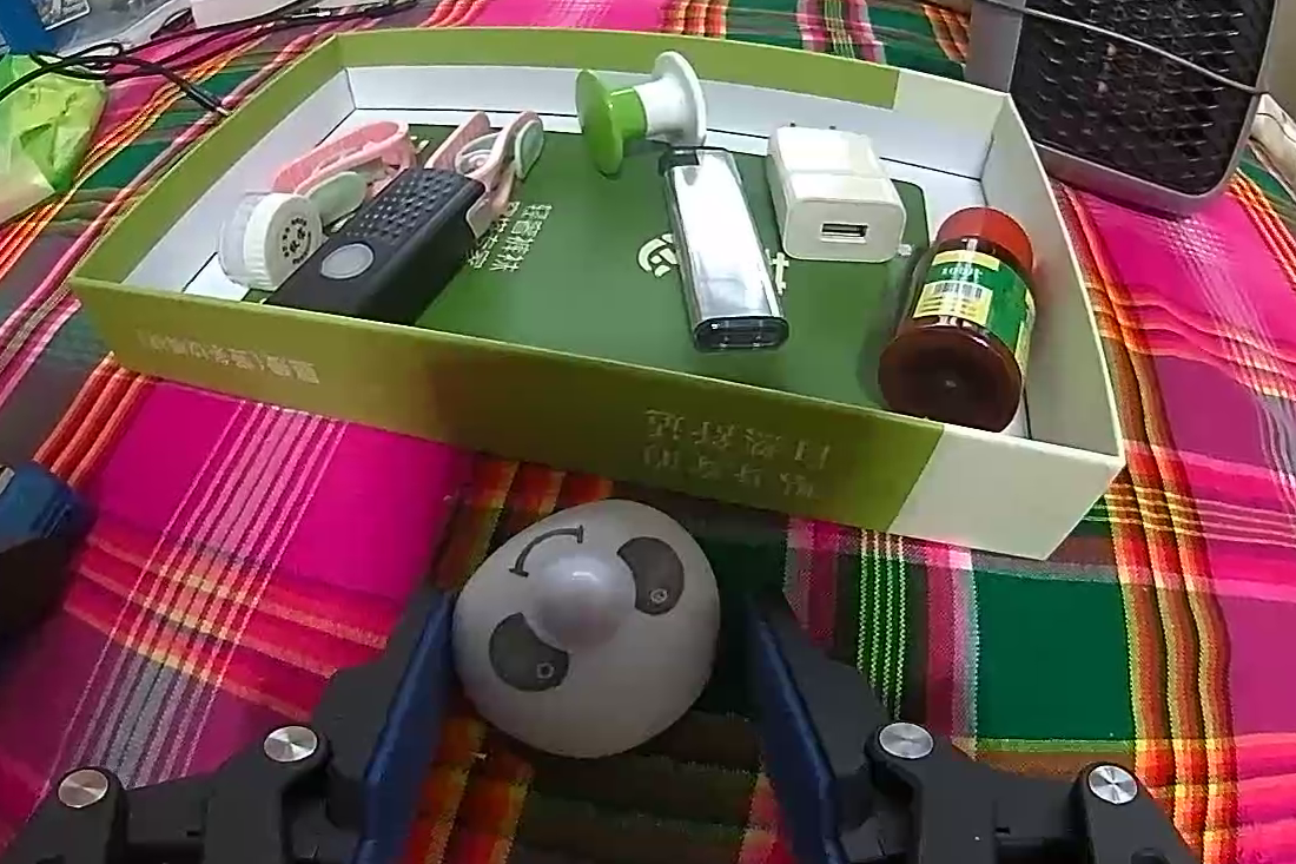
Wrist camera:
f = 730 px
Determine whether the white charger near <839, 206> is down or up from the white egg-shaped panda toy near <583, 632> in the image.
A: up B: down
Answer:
A
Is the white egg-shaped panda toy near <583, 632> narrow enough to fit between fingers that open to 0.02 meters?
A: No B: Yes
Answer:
A
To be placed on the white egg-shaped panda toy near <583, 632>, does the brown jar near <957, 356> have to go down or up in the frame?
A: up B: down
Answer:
B
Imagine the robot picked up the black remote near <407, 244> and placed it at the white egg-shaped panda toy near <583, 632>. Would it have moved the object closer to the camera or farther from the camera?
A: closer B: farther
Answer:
A
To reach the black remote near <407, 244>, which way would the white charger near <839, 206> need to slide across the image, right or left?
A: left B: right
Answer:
A
